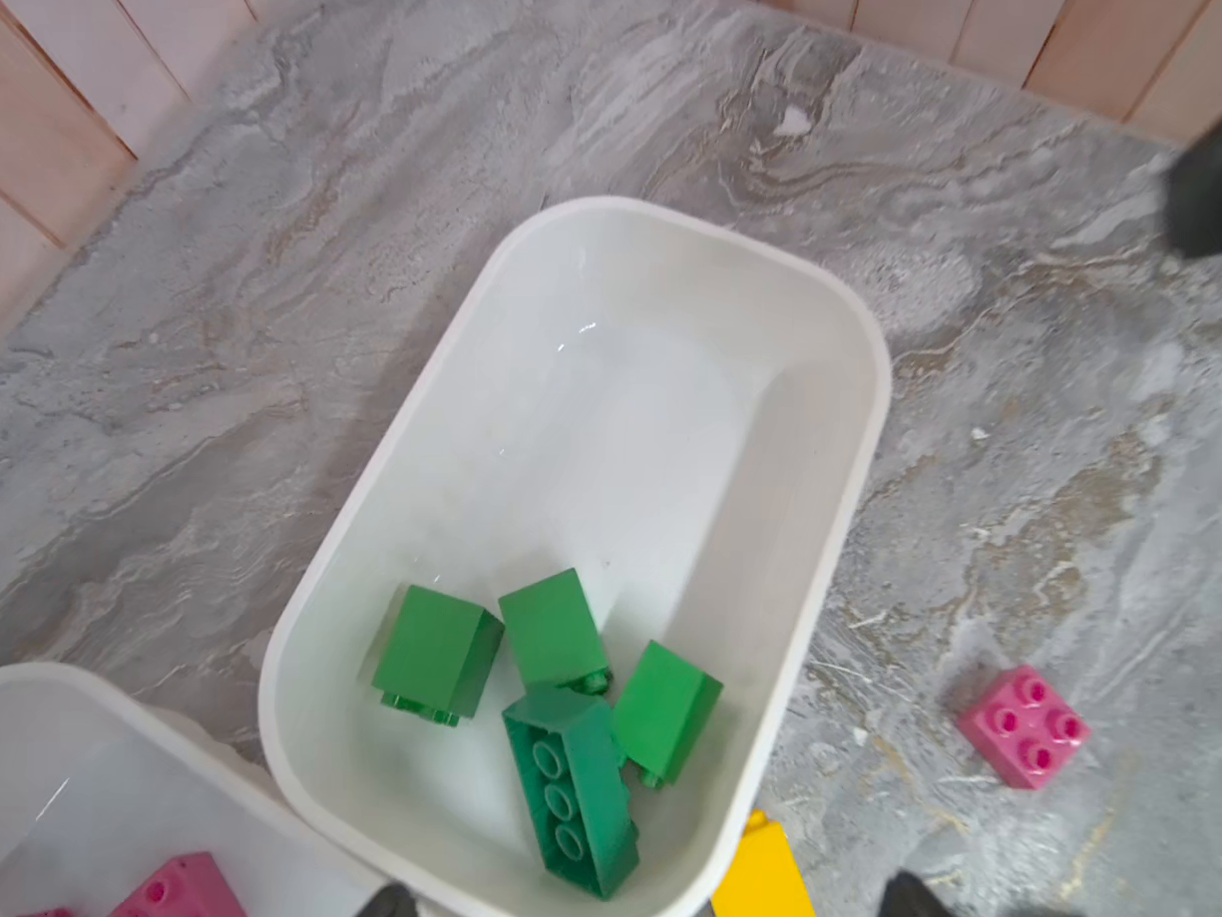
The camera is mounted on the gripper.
If the image were rotated by four quarter turns, would the pink brick at pixel x=1021, y=724 sit on the left or right?

right

If the white container at pixel x=636, y=429 were laid flat and centered on top of the pink brick at pixel x=1021, y=724, would it overhang the edges?

yes

To keep the pink brick at pixel x=1021, y=724 in view, which half of the photo should you cover, the right or left?

left

If a lidar swept both from the same distance, which of the white container at pixel x=636, y=429 or the pink brick at pixel x=1021, y=724 would it hit with fewer beams?

the pink brick

